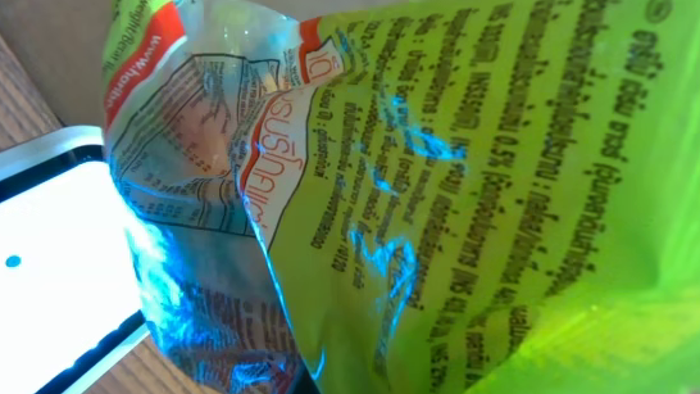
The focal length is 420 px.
(1) What is the depth value of pixel [66, 282]?
a. 24.3 cm
b. 39.3 cm
c. 15.0 cm
Solution: c
(2) What is the distance between the camera and pixel [313, 4]?
a. 34.4 cm
b. 18.9 cm
Solution: b
(3) So how far is pixel [66, 282] from pixel [57, 339]?
Solution: 1.9 cm
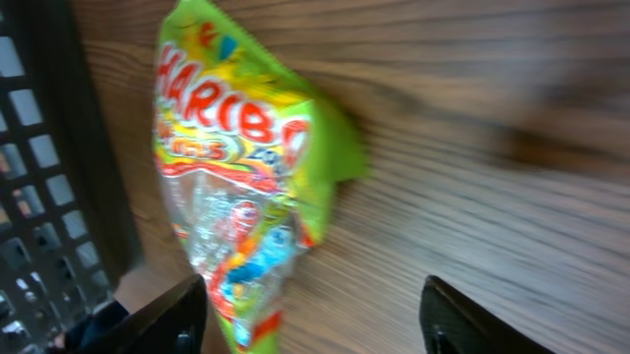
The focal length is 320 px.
(4) What is the depth value of pixel [143, 44]?
a. 21.6 cm
b. 12.7 cm
c. 7.5 cm
d. 36.8 cm
Solution: a
(5) What is the distance between the camera and pixel [273, 80]?
a. 14.4 cm
b. 23.3 cm
Solution: a
(6) So how far is pixel [243, 329] from pixel [275, 156]?
a. 5.9 cm
b. 9.3 cm
Solution: b
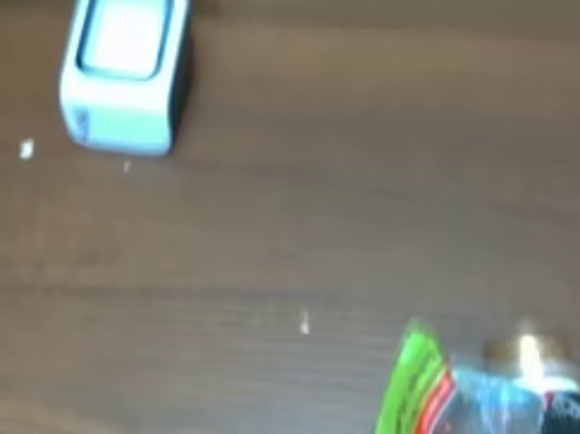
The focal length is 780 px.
(7) What is the depth value of pixel [461, 82]?
a. 64.3 cm
b. 91.6 cm
Solution: a
(8) What is the distance between the camera and pixel [82, 203]?
a. 59.7 cm
b. 90.0 cm
Solution: a
(9) So how far is pixel [220, 289] from pixel [521, 287]?
a. 29.0 cm
b. 42.2 cm
c. 19.9 cm
d. 13.7 cm
Solution: c
